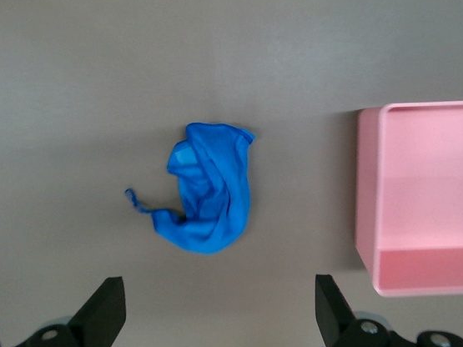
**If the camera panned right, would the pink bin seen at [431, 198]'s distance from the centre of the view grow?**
no

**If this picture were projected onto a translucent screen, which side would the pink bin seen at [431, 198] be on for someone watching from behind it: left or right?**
left

